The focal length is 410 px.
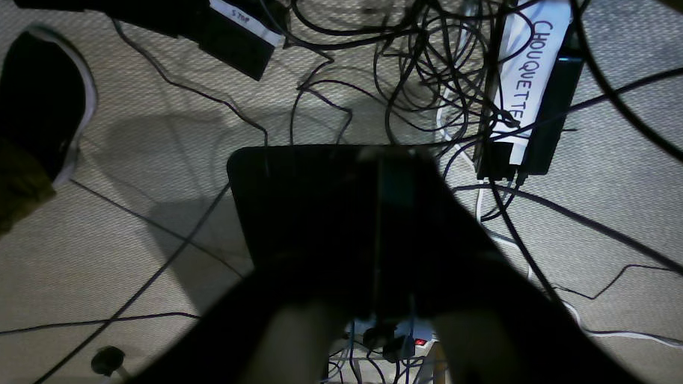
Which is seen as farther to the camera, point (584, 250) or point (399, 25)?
point (584, 250)

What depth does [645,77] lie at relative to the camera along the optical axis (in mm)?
532

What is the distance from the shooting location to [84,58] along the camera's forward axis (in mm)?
663

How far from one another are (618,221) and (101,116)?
3.050 ft

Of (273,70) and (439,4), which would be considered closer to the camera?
(439,4)

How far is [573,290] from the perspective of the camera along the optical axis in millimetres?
840

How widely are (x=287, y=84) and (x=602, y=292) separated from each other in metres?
0.795

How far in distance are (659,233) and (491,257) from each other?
864mm

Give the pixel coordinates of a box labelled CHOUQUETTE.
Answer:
(535, 75)

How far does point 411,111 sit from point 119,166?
52.7 centimetres

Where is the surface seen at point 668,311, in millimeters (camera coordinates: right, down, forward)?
(753, 277, 836)

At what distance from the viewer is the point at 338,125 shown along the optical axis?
25.58 inches

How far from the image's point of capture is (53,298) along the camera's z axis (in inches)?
40.86

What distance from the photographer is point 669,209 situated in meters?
0.671

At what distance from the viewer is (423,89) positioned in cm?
58.5

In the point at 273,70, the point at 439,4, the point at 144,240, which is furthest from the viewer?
the point at 144,240

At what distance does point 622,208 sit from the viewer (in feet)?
2.265

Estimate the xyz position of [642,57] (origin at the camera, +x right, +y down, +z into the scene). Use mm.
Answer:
(422, -190, 518)
